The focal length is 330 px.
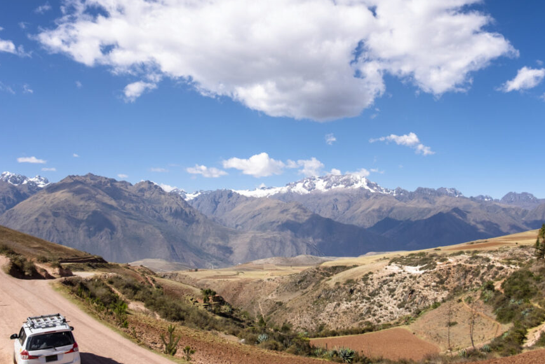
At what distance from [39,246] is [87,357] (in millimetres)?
58299

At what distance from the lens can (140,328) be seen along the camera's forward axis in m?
20.5

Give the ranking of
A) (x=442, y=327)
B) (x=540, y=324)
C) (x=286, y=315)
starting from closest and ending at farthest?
(x=540, y=324), (x=442, y=327), (x=286, y=315)

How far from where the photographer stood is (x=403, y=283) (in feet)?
174

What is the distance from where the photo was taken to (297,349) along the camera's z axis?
76.8 ft

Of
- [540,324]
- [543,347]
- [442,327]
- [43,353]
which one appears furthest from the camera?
[442,327]

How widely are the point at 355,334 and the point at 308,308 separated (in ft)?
69.3

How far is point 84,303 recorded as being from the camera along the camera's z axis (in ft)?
76.5

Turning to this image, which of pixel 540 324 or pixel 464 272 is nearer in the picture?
pixel 540 324

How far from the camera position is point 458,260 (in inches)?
2170

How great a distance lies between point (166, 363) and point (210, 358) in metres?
2.83

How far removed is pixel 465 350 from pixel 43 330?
94.0ft

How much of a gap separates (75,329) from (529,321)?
109ft

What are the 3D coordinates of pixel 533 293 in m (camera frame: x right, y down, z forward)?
(25.44, 10.92, 30.97)

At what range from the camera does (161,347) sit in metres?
17.2

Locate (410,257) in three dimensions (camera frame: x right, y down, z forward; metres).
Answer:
(29.40, 16.11, 68.48)

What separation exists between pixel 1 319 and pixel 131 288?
54.0 ft

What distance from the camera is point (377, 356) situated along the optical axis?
28275mm

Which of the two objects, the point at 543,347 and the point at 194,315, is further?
the point at 194,315

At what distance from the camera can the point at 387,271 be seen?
198 ft

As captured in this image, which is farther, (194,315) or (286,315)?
(286,315)

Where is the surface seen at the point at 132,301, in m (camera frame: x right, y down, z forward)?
(-12.88, 11.07, 30.37)

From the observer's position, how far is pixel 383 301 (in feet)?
165
